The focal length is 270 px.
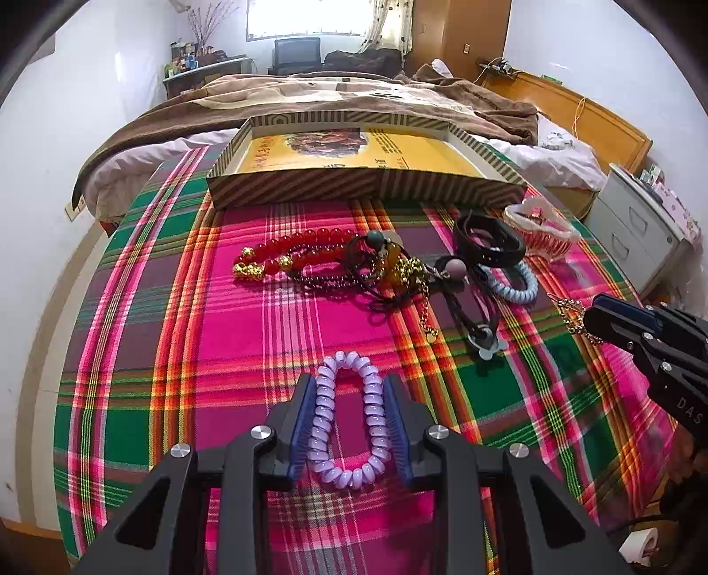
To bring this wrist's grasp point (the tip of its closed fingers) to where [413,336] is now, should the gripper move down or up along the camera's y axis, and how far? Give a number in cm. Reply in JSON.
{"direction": "up", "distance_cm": 1.9}

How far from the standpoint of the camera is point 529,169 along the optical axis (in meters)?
0.62

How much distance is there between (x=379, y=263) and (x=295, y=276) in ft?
0.17

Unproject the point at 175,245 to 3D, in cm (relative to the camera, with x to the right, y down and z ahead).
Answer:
(-14.7, -5.4, 18.9)

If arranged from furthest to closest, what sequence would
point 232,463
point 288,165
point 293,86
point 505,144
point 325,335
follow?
point 293,86
point 505,144
point 288,165
point 325,335
point 232,463

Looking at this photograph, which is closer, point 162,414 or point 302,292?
point 162,414

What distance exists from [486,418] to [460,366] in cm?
3.3

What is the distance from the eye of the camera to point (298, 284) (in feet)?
0.56

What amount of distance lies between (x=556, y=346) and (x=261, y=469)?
194 millimetres

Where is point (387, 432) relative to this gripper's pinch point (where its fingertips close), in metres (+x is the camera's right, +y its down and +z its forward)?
(0.017, 0.021, -0.017)

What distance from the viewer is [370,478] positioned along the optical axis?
3.97 inches

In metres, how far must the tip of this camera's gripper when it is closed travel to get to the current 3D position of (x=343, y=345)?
0.02

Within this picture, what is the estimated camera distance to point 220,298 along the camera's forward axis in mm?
159

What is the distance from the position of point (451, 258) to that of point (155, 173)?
402 mm

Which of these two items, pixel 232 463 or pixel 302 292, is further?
pixel 302 292

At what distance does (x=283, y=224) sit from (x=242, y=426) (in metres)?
0.15

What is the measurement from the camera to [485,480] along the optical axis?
6.4 cm

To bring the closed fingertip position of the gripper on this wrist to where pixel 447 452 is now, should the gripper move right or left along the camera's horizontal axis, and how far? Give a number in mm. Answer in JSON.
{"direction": "right", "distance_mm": 28}

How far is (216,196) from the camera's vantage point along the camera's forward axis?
204 mm

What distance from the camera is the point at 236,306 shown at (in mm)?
157

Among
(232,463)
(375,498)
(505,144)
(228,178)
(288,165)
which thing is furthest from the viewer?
(505,144)

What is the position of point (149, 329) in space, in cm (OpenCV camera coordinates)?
(-13.1, 1.3, 14.1)

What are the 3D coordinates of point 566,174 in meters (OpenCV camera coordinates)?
(0.768, -0.483, 0.650)

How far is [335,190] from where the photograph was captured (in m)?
0.22

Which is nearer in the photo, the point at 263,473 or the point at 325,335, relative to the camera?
the point at 263,473

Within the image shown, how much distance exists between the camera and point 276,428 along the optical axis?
0.08 m

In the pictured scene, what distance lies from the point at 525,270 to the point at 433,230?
0.09 meters
